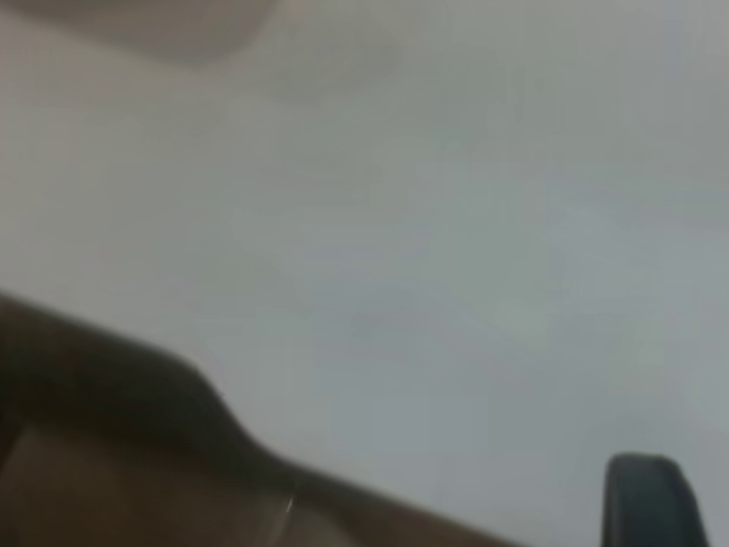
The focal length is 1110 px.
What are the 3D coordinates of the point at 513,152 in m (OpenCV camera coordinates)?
(0.064, -0.053, 0.477)

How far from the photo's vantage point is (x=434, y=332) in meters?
0.456

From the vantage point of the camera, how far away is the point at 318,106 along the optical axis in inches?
19.11

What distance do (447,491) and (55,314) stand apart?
17.6 cm

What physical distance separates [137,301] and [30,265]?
0.048 m

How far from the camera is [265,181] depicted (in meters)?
0.477

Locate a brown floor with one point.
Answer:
[121,542]

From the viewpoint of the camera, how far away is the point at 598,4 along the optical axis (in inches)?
19.47

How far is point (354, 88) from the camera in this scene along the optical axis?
48.7 centimetres

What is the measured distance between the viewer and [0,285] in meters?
0.468

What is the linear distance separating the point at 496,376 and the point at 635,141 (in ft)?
0.397

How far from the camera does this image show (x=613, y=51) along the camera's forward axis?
488 millimetres

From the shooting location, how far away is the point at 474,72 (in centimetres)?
48.8

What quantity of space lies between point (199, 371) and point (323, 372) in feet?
0.165

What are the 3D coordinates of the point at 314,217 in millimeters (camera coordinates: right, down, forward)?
(-21, -24, 471)
